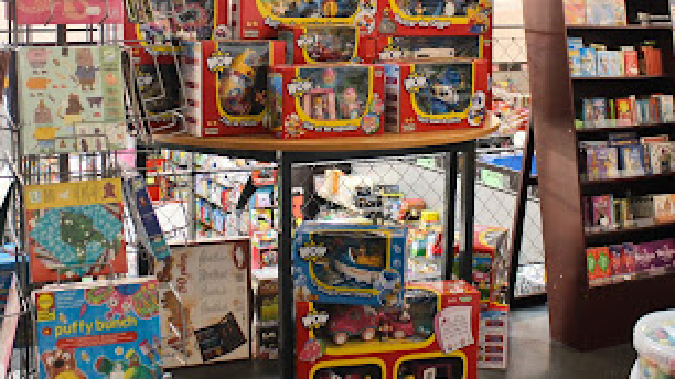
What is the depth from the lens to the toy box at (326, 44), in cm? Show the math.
Edge pixels: (284, 45), (375, 42)
Physical size across the line of sight ~ 35.1 cm
Size in the image = sqrt((375 - 284)**2 + (45 - 42)**2) = 91 px
Focal length ~ 930 px
Distance = focal length * physical size / size in the image = 930 * 35.1 / 91 = 358.7 cm
